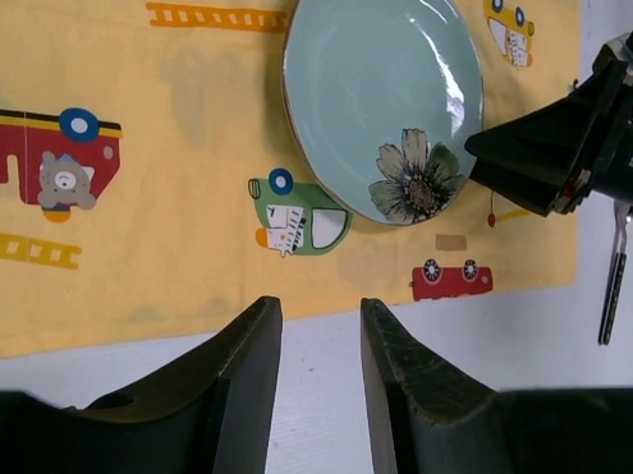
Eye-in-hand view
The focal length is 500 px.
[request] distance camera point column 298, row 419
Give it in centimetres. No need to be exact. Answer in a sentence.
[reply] I'd say 35 centimetres.
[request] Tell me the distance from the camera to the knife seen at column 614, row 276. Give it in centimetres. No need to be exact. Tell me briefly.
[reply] Around 60 centimetres.
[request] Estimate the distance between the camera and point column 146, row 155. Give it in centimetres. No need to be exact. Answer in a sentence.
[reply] Point column 146, row 155 sits about 29 centimetres away.
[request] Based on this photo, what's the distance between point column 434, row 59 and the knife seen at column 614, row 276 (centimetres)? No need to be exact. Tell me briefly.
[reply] Roughly 38 centimetres.
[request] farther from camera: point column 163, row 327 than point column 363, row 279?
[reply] No.
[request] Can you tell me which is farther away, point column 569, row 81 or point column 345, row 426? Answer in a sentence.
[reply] Point column 569, row 81 is further away.
